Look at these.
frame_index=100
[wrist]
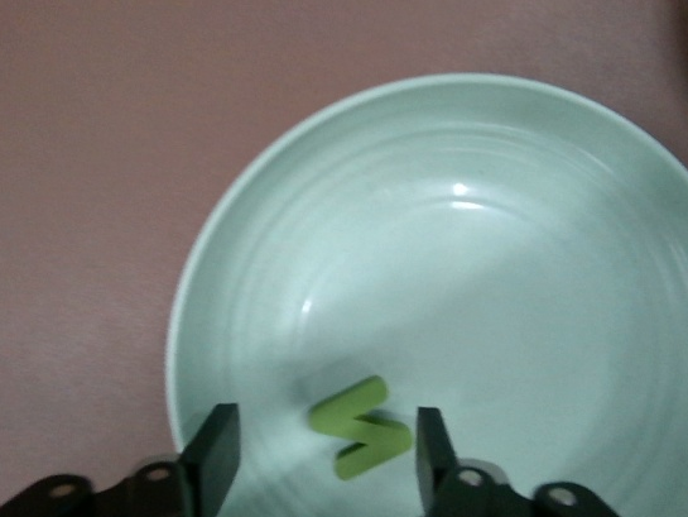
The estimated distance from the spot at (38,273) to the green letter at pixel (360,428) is 13.6 cm.
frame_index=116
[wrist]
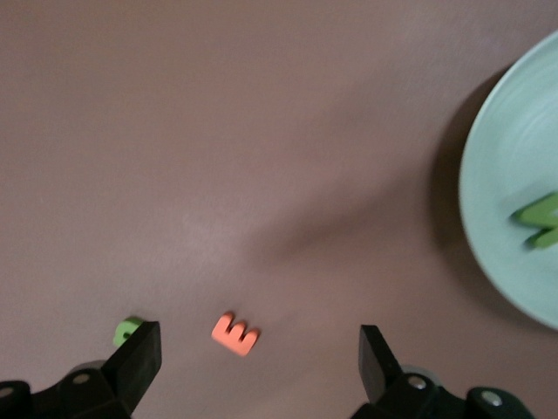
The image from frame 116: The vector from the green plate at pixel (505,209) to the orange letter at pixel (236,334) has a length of 21.0 cm.
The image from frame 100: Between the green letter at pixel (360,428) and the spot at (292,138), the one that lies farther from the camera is the green letter at pixel (360,428).
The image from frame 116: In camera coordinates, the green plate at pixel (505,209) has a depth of 22.8 cm.
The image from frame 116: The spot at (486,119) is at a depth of 20.9 cm.
